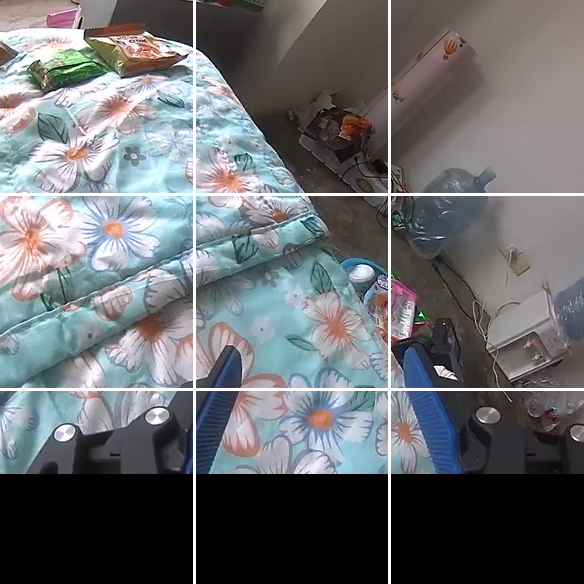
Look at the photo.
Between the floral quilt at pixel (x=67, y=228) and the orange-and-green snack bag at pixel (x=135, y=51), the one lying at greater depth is the orange-and-green snack bag.
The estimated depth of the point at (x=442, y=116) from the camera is 139.3 centimeters.
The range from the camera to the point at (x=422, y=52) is 117.5 centimeters.
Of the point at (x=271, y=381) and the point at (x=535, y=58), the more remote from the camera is the point at (x=535, y=58).
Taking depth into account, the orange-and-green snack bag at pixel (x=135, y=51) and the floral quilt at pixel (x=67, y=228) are 22.3 centimeters apart.
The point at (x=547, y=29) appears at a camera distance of 94.2 centimeters.
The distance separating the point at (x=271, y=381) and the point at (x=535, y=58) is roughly 163.4 centimeters.
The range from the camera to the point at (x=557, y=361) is 110.5 centimeters.
